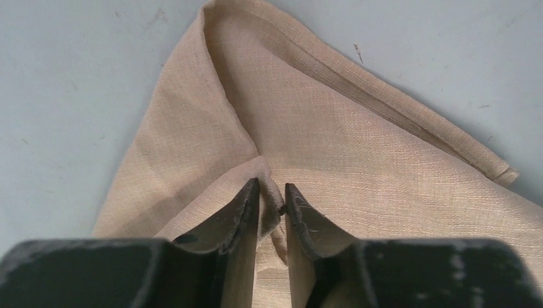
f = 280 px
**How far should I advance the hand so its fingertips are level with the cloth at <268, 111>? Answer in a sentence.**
The forward offset of the cloth at <268, 111> from the gripper's fingertips along the gripper's pointing direction is 0.03 meters.

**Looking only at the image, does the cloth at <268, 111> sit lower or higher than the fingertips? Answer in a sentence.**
The cloth at <268, 111> is higher in the image.

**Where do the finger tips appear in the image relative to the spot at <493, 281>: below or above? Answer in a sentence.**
The finger tips appear above the spot at <493, 281> in the image.

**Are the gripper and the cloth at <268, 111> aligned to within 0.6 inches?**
nope

